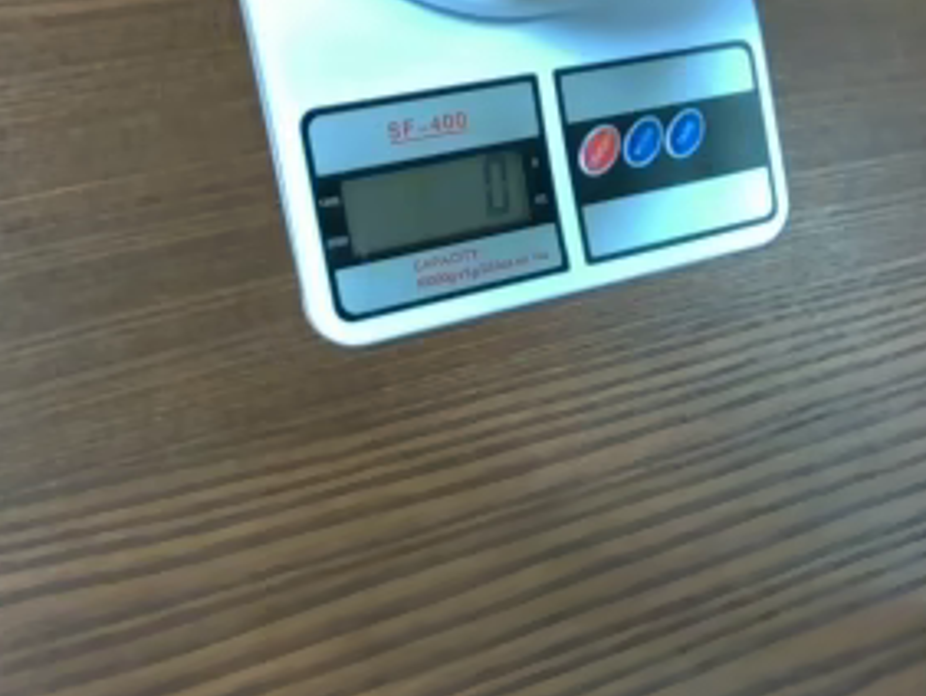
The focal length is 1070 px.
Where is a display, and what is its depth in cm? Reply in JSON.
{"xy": [415, 205], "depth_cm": 28.2}
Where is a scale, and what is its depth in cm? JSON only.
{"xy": [523, 123], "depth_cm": 29.3}
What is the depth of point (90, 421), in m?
0.265
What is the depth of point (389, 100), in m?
0.280
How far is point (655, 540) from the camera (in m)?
0.314
